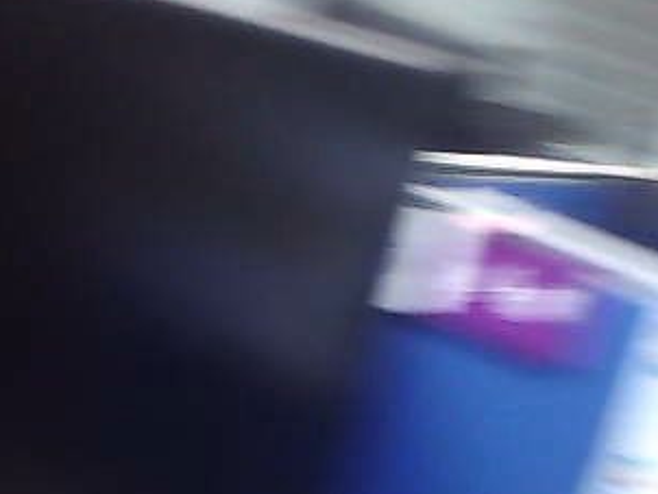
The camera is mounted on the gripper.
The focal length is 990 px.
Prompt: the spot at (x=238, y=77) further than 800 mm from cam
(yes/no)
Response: no

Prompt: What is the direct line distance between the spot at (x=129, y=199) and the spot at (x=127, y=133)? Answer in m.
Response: The spot at (x=129, y=199) and the spot at (x=127, y=133) are 0.022 m apart.

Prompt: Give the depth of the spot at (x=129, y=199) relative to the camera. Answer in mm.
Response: The estimated depth of the spot at (x=129, y=199) from the camera is 323 mm.

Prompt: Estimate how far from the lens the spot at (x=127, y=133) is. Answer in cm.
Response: The estimated depth of the spot at (x=127, y=133) from the camera is 31.1 cm.

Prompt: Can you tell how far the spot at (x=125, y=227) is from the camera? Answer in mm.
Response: The depth of the spot at (x=125, y=227) is 326 mm.

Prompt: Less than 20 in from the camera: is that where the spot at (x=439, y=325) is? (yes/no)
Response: no

